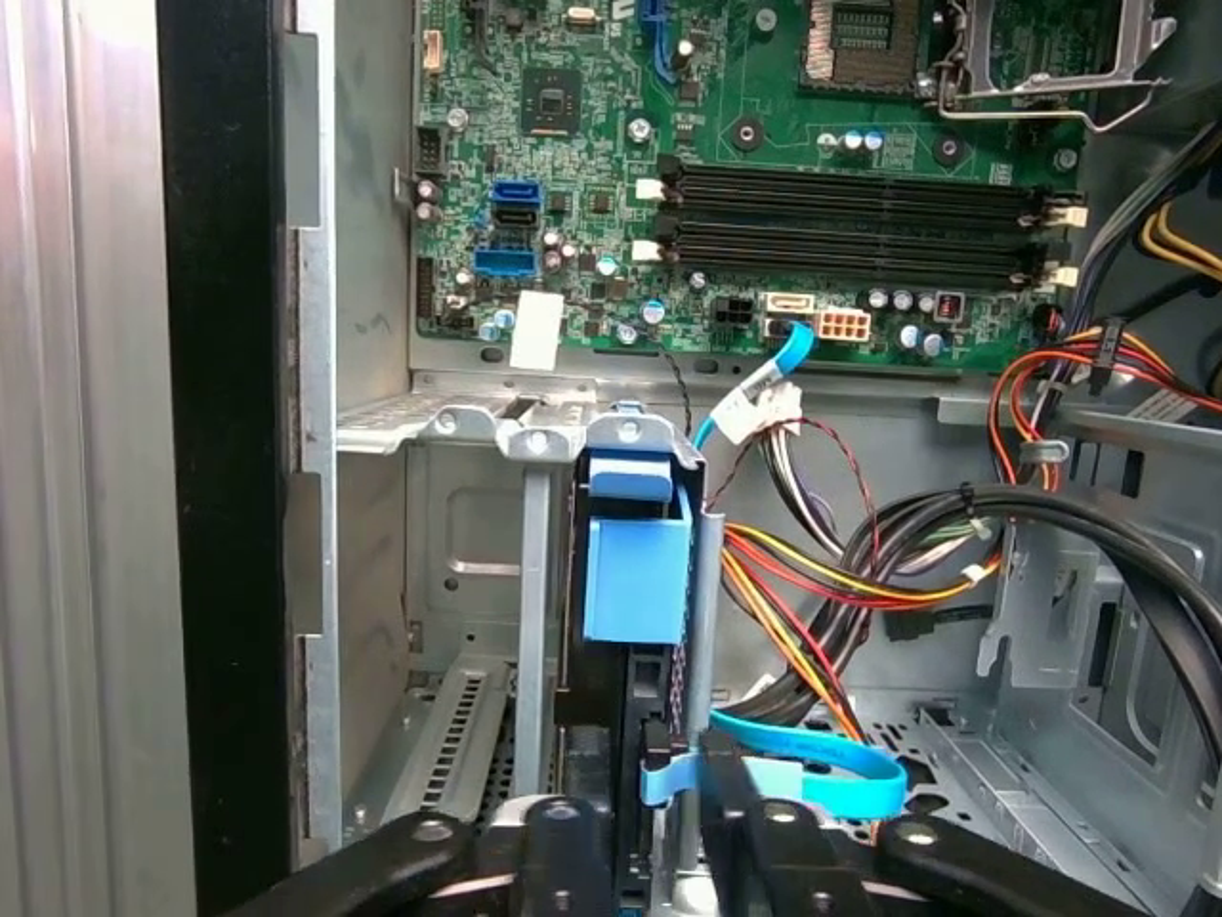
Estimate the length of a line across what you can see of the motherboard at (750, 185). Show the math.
Physical size ≈ 24.2 cm
Edge pixels: (413, 185), (1075, 185)
Size in pixels = 1075 − 413 = 662 px
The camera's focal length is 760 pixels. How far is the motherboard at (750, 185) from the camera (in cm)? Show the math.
Distance from the camera = focal length × physical size / size in pixels = 760 × 24.2 / 662 = 27.8 cm
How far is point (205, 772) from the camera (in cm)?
14.4
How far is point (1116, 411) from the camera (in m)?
0.27
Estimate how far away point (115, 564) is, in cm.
31.8
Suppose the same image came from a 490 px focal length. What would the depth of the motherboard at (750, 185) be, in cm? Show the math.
Distance from the camera = focal length × physical size / size in pixels = 490 × 24.2 / 662 = 17.9 cm
